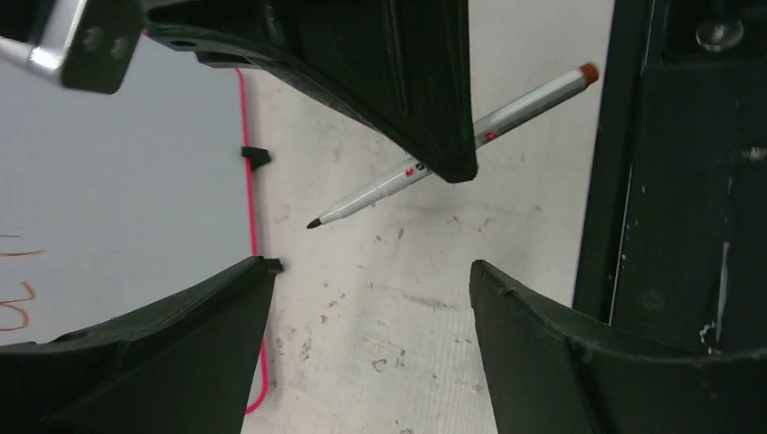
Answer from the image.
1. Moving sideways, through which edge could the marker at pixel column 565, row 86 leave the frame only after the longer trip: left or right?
left
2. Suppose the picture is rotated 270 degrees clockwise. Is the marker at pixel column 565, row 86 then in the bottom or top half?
top
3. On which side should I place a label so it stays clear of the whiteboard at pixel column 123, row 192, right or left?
right
